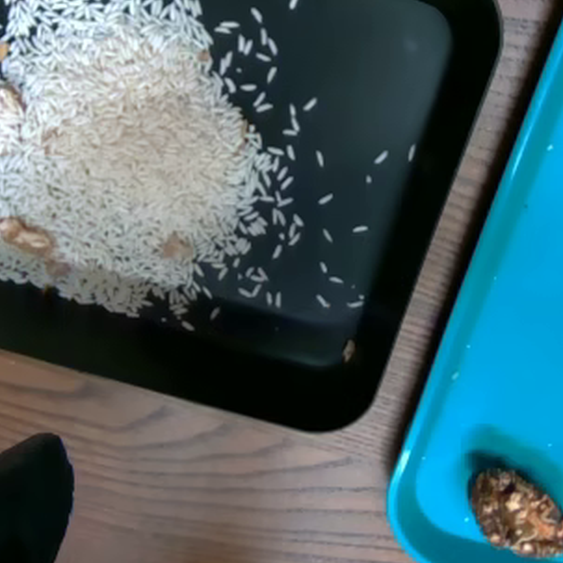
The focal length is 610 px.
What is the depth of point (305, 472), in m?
0.304
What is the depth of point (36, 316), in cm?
26.5
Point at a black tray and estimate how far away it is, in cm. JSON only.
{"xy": [398, 2], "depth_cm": 23.4}
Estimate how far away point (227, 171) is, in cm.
25.4
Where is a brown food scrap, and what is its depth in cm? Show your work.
Pixel: (521, 519)
Edge pixels: (498, 546), (539, 489)
Apparent size = √((539 − 498)² + (546 − 489)²) = 70 px
Physical size ≈ 3.3 cm
Distance = focal length × physical size ÷ apparent size = 610 × 3.3 ÷ 70 = 28.8 cm
